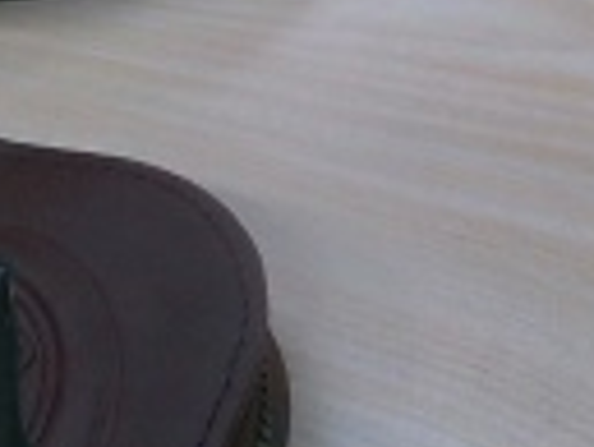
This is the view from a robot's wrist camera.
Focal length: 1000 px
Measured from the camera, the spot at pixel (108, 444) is 134 millimeters away.
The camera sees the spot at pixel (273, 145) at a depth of 196 millimeters.
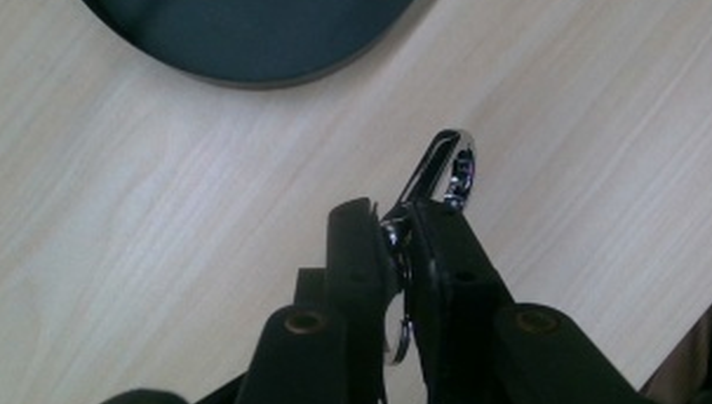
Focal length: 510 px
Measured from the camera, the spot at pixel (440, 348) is 80 millimeters away.
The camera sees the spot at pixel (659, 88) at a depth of 231 millimeters.
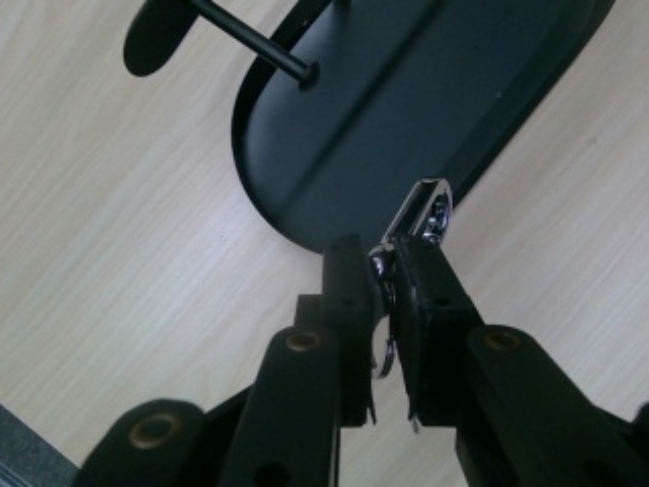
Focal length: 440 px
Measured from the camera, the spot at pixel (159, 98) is 300 millimeters away.
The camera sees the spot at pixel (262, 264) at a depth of 302 millimeters.
